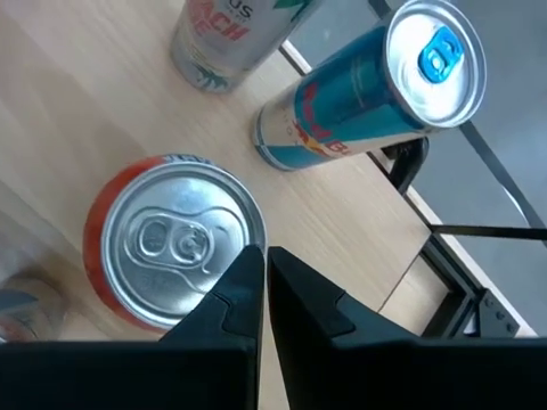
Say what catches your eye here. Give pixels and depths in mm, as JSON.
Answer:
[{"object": "red can", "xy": [178, 246], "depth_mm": 120}, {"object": "blue can", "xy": [389, 84], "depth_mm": 142}]

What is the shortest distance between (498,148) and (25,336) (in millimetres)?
1983

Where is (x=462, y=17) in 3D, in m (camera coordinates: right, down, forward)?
(0.076, -0.076, 0.157)

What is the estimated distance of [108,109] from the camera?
0.220 m

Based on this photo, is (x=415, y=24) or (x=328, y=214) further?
(x=328, y=214)

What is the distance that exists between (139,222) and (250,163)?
148 millimetres

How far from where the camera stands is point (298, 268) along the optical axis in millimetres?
89

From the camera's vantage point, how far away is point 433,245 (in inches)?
14.34

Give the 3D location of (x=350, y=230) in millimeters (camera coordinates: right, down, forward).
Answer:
(58, 20, 293)

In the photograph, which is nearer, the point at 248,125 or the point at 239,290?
the point at 239,290

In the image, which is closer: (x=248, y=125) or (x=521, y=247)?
(x=248, y=125)

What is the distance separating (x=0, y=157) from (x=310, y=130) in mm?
174

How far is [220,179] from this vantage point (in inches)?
5.01

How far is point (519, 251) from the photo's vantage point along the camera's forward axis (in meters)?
1.802

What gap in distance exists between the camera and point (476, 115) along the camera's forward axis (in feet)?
5.598

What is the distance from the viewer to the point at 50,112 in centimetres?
20.6

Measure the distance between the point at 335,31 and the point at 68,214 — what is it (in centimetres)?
140.4

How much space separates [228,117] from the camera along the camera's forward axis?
9.97 inches
